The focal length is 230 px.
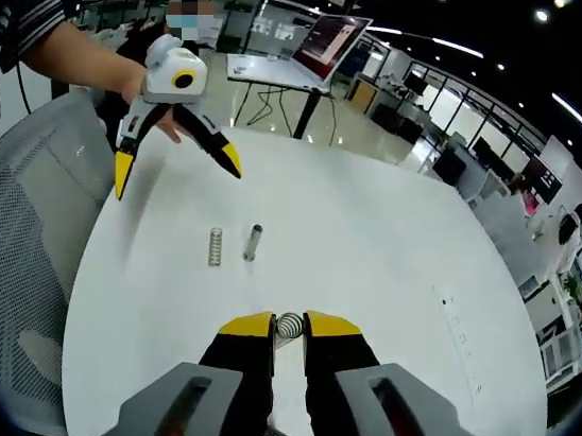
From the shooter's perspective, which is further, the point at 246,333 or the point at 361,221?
the point at 361,221

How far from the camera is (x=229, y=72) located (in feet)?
1.473

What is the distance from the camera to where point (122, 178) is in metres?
0.176

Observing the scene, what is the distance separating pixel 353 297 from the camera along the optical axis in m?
0.297

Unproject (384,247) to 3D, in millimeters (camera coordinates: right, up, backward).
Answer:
(178, -56, -397)

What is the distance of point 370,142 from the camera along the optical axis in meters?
3.408

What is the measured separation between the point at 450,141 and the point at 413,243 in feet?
15.631

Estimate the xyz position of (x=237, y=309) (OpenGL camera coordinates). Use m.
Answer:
(-0.060, -0.104, -0.235)

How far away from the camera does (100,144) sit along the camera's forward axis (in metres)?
0.257

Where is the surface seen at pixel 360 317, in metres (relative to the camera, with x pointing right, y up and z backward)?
(0.096, -0.136, -0.276)

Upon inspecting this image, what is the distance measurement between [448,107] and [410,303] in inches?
231.19

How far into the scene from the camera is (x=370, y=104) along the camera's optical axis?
169.71 inches

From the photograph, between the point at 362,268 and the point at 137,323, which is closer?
the point at 137,323

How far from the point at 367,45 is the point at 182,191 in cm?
618.7

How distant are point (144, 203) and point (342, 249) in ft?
1.047

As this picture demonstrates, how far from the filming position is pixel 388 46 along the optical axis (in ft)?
13.608

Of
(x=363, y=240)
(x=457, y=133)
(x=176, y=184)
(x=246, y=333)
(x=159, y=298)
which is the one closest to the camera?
(x=246, y=333)

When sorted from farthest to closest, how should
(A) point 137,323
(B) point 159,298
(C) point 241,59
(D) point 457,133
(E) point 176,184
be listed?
1. (D) point 457,133
2. (C) point 241,59
3. (E) point 176,184
4. (B) point 159,298
5. (A) point 137,323

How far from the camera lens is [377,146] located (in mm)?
3377

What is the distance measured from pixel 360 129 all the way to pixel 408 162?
3.422 feet

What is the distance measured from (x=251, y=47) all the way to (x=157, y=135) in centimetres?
514.4

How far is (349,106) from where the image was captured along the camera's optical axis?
14.864 ft

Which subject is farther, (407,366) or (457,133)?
(457,133)
